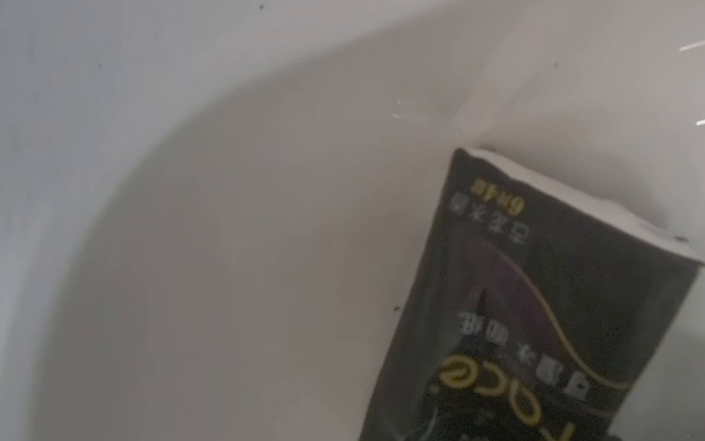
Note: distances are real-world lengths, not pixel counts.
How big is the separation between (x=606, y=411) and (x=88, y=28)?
0.159 metres

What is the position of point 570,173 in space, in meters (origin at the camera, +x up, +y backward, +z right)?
(0.009, -0.095, 0.045)

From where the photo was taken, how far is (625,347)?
0.078 metres

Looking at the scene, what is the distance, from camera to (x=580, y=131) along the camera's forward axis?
0.306 feet

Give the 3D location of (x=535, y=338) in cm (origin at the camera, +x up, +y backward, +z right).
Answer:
(-2.0, -8.5, 3.2)

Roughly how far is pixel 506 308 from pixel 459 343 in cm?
1.1

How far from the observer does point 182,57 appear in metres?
0.143

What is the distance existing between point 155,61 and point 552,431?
0.425 ft

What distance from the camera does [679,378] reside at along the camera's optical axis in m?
0.092

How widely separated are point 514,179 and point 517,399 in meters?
0.037

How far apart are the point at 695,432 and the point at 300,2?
0.420ft

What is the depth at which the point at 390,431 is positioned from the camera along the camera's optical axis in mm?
101

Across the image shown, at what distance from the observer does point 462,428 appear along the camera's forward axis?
9.4 cm

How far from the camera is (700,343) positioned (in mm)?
89

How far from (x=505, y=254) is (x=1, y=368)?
0.160m

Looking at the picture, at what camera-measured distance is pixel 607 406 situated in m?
0.080

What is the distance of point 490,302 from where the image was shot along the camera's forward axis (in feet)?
0.290

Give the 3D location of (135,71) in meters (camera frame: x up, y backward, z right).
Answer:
(0.038, -0.151, -0.055)
